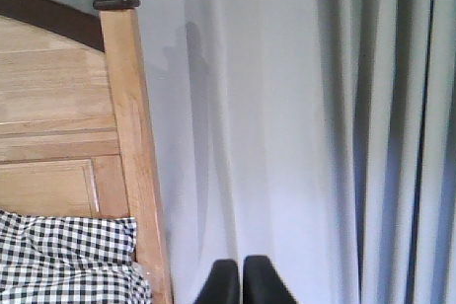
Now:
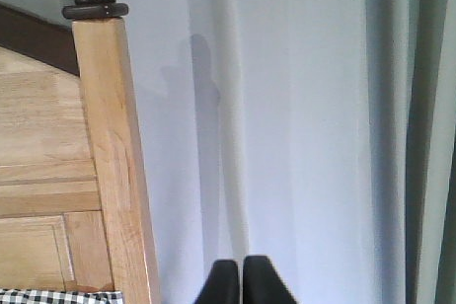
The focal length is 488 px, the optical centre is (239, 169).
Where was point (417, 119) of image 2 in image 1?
[362, 89]
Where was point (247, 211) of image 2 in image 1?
[230, 157]
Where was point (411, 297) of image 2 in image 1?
[361, 231]
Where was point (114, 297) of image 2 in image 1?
[129, 222]
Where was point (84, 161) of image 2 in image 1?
[107, 116]
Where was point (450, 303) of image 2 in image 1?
[393, 237]
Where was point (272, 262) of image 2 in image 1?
[250, 197]
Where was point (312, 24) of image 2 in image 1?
[278, 13]
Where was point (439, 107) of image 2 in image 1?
[378, 78]
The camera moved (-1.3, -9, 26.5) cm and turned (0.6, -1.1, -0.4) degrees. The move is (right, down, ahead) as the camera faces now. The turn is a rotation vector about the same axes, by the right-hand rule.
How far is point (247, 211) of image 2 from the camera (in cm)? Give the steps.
Match in image 1: (230, 157)
Lens distortion: small
Corrected for the turn = (230, 157) rotated by (-0.6, 1.1, 0.4) degrees = (239, 162)
Disparity in y = 162 - 211 = -49 px
Pixels from centre = 162 - 169 = -7 px
Depth = (focal length * move down - pixels from centre * move ahead) / disparity = (488 * (-9) - (-7) * 26.5) / (-49) = (-4392 - (-185.5)) / (-49) = -4206.5 / (-49) = 85.8 cm
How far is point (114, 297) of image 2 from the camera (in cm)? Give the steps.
Match in image 1: (129, 222)
Lens distortion: small
Corrected for the turn = (129, 222) rotated by (-0.6, 1.1, 0.4) degrees = (138, 226)
Disparity in y = 226 - 297 = -71 px
Pixels from centre = 226 - 169 = 57 px
Depth = (focal length * move down - pixels from centre * move ahead) / disparity = (488 * (-9) - 57 * 26.5) / (-71) = (-4392 - 1510.5) / (-71) = -5902.5 / (-71) = 83.1 cm
